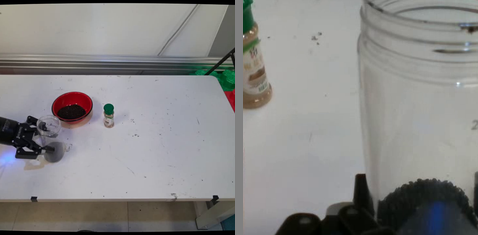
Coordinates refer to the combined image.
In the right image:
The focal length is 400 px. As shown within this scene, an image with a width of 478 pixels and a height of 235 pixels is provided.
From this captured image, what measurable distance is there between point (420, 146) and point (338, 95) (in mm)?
256

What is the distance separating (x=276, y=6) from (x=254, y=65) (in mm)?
193

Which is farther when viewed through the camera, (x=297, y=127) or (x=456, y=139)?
(x=297, y=127)

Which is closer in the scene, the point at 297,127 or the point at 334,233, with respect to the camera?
the point at 334,233

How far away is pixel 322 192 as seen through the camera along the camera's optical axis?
0.30 m

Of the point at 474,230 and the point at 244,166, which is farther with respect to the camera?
the point at 244,166

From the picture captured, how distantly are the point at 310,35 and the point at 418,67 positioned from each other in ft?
1.19

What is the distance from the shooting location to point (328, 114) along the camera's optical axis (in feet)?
1.19

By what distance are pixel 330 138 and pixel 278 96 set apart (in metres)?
0.08

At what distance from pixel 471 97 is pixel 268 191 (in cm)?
22.0

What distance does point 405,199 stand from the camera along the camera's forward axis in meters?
0.14

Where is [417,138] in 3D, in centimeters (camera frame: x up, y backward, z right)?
(-0.7, -12.8, 1.8)

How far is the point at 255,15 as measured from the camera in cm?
49.6

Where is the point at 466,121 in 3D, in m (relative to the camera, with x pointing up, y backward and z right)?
(-0.001, -0.121, 0.032)

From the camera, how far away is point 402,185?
14.3 cm

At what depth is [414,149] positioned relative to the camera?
0.13 metres

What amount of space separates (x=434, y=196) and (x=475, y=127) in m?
0.03

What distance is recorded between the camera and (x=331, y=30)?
0.47 metres

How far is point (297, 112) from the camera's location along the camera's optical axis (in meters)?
0.36

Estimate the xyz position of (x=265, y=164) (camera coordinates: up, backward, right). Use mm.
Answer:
(-39, -320, -77)

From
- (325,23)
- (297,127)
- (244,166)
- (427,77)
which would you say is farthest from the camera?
(325,23)

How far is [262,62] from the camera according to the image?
0.35m

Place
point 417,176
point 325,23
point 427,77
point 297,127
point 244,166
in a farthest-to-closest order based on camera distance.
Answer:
point 325,23
point 297,127
point 244,166
point 417,176
point 427,77
